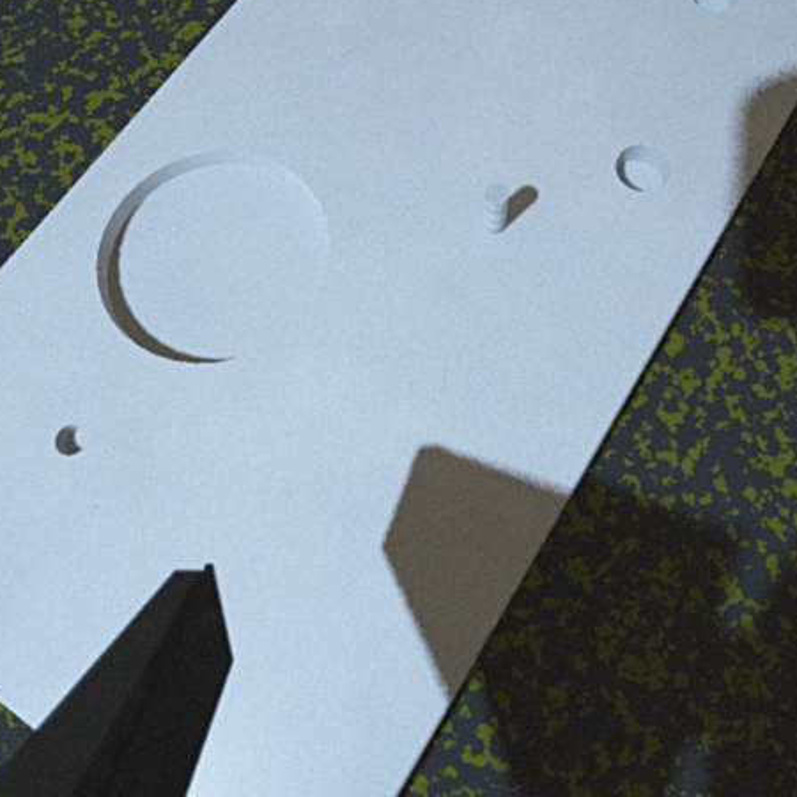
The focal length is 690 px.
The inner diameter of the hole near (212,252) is 4.7 cm.
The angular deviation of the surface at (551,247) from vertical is 90 degrees.
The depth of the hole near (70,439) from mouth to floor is 0.3 cm.
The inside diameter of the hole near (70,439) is 0.6 cm.
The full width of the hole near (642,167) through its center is 1.1 cm.
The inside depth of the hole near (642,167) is 0.6 cm.
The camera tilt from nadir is 16 degrees.
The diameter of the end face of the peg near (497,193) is 0.4 cm.
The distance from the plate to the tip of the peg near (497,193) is 1.2 cm.
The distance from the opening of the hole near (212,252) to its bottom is 0.5 cm.
